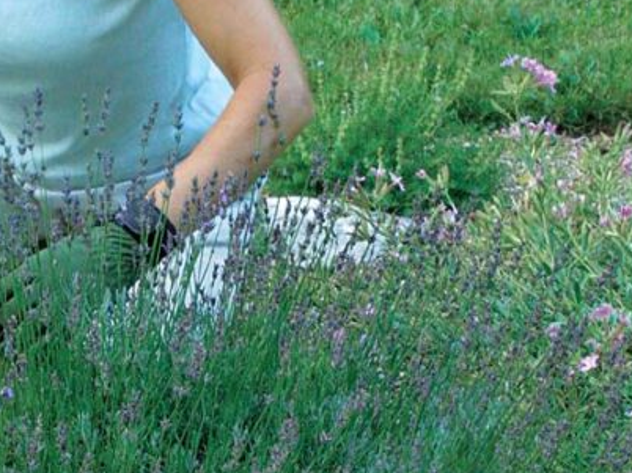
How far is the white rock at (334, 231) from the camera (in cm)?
298.2
